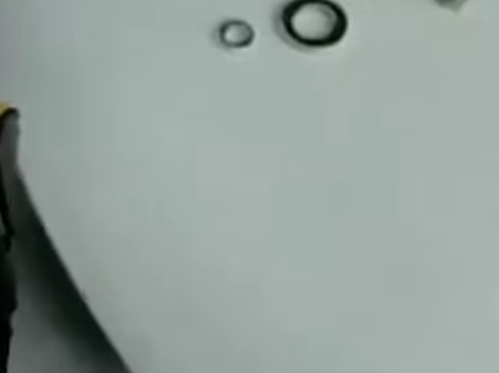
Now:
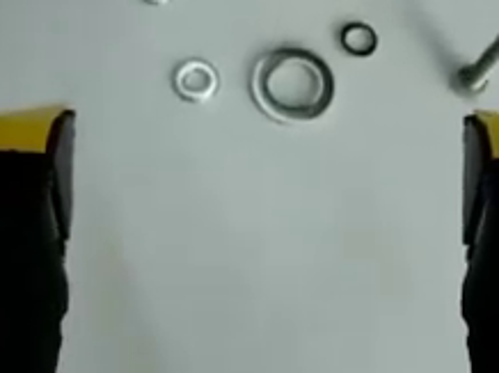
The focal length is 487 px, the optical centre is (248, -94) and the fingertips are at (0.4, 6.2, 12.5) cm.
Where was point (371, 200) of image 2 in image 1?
[398, 95]
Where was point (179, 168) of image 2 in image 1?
[236, 101]
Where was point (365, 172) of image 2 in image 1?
[386, 75]
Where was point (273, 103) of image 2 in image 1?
[300, 39]
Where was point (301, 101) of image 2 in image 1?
[321, 34]
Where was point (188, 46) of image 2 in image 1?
[222, 12]
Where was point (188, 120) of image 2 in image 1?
[234, 63]
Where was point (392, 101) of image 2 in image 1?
[394, 22]
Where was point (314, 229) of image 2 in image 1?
[358, 126]
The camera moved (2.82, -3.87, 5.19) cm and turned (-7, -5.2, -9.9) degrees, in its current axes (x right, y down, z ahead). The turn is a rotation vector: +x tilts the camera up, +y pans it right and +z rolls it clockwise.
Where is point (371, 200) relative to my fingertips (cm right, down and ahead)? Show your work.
Same point in image 1: (398, 95)
Lens distortion: too large to triangulate
Depth by eye ≈ 16.0 cm
Right of the camera ≈ 4.8 cm
Down from the camera ≈ 11.4 cm
From the fingertips = (right, down, depth) - fingertips = (4.8, 11.4, 16.0) - (0.4, 6.2, 12.5) = (4.4, 5.2, 3.5) cm
Would closing now pinch that exact spot? no
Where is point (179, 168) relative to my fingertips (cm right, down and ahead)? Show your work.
Same point in image 1: (236, 101)
Lens distortion: too large to triangulate
Depth by eye ≈ 16.9 cm
Right of the camera ≈ -2.7 cm
Down from the camera ≈ 10.2 cm
From the fingertips = (right, down, depth) - fingertips = (-2.7, 10.2, 16.9) - (0.4, 6.2, 12.5) = (-3.1, 4.0, 4.4) cm
Would closing now pinch that exact spot? no
